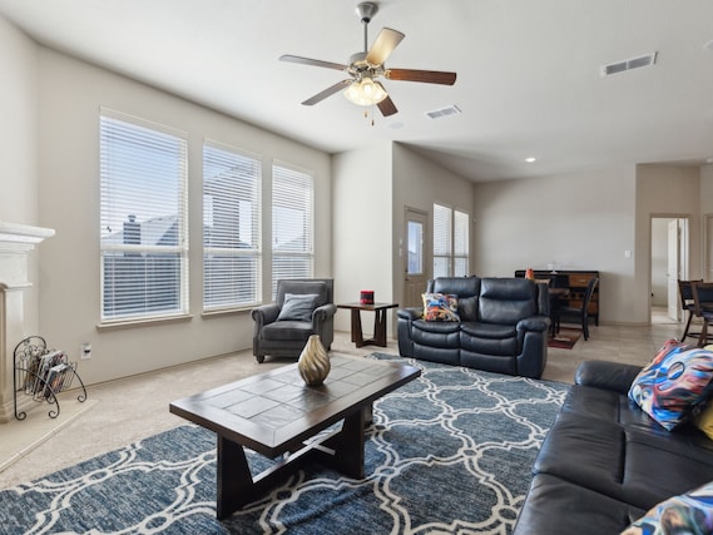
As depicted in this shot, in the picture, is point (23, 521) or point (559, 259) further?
point (559, 259)

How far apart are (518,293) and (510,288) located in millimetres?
99

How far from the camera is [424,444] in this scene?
7.72 feet

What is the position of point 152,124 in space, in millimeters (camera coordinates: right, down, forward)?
(-2141, -1496, 3884)

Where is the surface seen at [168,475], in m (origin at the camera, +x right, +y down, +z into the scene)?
(-1.02, 1.13, 2.01)

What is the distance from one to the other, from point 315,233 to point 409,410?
3645 mm

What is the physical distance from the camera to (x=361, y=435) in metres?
2.00

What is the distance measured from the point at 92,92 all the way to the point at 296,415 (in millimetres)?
3604

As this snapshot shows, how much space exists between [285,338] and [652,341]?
5364mm

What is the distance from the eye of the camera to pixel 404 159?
19.5ft

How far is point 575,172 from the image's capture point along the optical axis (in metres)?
7.47

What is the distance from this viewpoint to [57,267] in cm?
324

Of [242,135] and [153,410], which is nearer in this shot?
[153,410]

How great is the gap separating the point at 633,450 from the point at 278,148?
5081 millimetres

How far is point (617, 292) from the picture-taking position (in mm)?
7079

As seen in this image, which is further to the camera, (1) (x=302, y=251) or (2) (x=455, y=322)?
(1) (x=302, y=251)

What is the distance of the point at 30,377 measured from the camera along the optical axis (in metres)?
2.77

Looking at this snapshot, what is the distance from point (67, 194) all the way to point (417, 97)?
3585mm

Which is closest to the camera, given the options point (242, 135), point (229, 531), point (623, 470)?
point (623, 470)

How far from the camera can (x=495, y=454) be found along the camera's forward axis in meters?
2.24

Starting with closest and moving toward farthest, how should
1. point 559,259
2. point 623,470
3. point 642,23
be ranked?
point 623,470 < point 642,23 < point 559,259

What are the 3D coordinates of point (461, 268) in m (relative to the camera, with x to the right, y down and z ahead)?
(2.37, 0.03, 8.40)

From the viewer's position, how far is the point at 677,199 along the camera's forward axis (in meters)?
6.98
